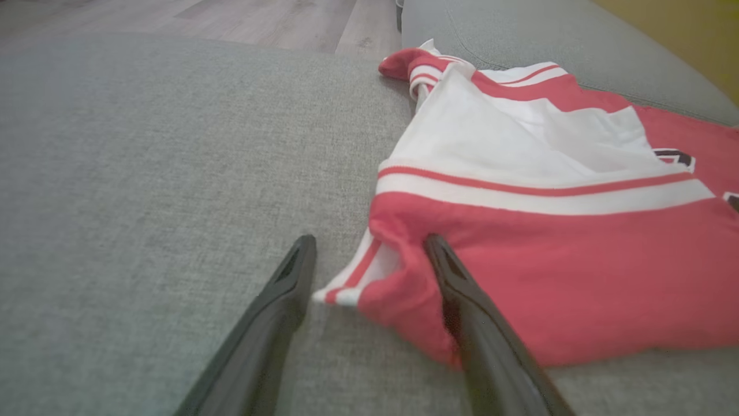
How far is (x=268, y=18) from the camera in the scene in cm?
126.2

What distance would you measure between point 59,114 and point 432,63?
20.4 centimetres

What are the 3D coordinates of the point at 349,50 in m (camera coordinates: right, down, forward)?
(-0.080, -0.703, 1.156)

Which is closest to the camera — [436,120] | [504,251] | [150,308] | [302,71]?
[150,308]

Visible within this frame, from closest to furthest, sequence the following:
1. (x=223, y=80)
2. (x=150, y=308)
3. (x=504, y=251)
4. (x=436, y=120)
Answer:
(x=150, y=308) < (x=504, y=251) < (x=436, y=120) < (x=223, y=80)

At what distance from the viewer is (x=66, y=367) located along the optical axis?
69 mm

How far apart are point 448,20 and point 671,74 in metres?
0.396

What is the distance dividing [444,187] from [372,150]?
0.155ft

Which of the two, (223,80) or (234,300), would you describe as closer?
(234,300)

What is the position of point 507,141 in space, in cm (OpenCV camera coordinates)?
(6.6, -3.7, 13.3)

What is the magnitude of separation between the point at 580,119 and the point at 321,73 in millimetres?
167

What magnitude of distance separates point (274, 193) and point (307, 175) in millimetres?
17

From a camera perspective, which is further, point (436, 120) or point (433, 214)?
point (436, 120)

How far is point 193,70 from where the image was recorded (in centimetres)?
17.9

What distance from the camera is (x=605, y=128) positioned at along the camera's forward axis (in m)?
0.153

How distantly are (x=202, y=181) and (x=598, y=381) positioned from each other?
0.154 meters

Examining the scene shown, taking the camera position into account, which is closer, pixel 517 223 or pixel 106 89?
pixel 517 223

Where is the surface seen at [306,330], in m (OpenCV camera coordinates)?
(-0.018, 0.033, 0.083)

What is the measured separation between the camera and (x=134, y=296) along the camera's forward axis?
0.082 metres

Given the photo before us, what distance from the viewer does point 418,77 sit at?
0.544 ft

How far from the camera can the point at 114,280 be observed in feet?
0.277

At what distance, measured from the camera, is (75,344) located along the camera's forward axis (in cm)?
7.2

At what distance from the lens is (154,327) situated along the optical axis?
78 millimetres
